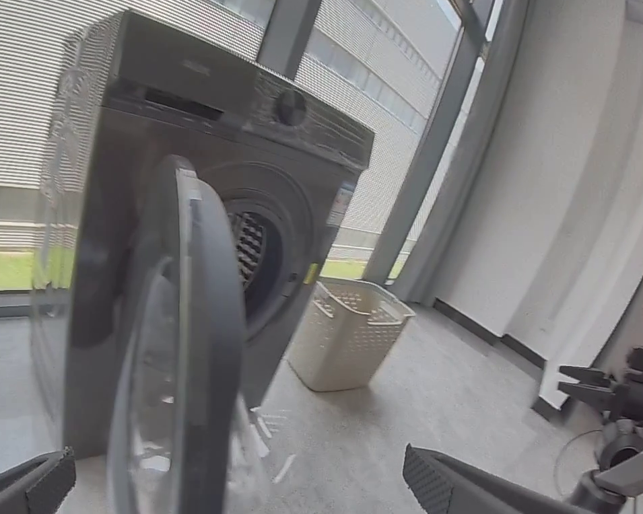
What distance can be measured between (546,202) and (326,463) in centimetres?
238.6

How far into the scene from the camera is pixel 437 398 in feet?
5.03

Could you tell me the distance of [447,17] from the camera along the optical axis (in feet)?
6.41

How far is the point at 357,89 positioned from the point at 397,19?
0.45 metres

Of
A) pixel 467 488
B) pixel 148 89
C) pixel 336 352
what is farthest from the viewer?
pixel 336 352

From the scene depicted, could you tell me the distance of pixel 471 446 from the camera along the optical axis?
1280mm

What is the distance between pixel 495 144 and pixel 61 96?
2753 millimetres

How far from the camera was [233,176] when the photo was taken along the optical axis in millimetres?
540

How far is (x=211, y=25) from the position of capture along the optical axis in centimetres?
100.0

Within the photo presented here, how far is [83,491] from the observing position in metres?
0.50

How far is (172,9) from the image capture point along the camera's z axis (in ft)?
2.89

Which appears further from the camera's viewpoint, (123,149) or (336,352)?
(336,352)

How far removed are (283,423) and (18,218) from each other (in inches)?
40.16

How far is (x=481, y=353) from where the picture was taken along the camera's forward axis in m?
2.37

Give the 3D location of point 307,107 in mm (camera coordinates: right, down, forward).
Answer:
(-16, -253, 578)

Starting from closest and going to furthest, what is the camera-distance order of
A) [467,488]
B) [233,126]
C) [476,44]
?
1. [467,488]
2. [233,126]
3. [476,44]

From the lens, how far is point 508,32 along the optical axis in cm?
216.4

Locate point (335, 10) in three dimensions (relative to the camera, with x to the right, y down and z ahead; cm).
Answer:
(10.1, -97.3, 125.7)

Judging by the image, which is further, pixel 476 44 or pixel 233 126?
pixel 476 44

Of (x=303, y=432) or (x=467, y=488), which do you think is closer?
(x=467, y=488)

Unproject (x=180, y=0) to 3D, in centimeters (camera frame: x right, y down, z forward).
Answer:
(-38.4, -80.7, 88.4)

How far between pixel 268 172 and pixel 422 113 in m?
1.89

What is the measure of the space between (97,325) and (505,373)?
245.0 cm
